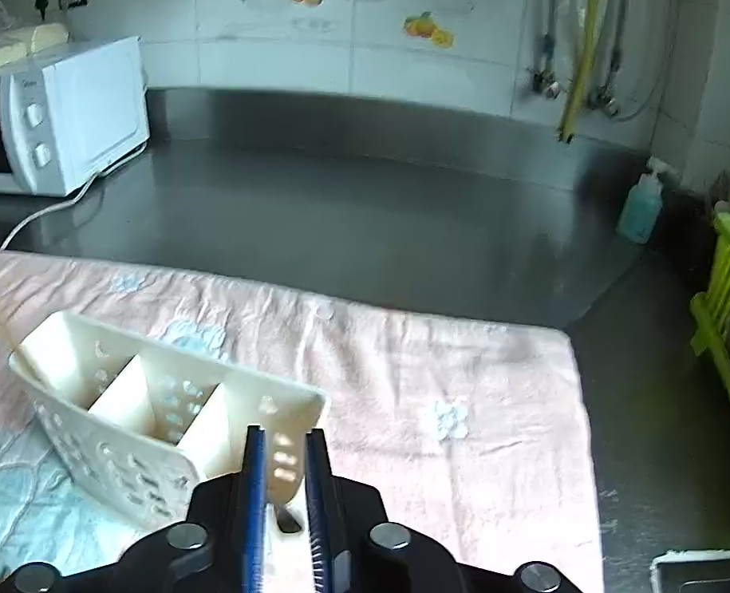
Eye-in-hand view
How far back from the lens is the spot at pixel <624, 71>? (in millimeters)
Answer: I'd estimate 808 mm.
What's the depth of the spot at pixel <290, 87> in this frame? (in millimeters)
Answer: Roughly 948 mm from the viewpoint.
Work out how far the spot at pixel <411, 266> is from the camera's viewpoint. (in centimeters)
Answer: The spot at pixel <411, 266> sits about 65.5 cm away.
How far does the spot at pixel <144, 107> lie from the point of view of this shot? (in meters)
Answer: 0.911 m, roughly.
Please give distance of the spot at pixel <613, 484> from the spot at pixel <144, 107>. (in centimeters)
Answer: Around 104.0 cm.
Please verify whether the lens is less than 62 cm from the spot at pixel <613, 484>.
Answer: yes
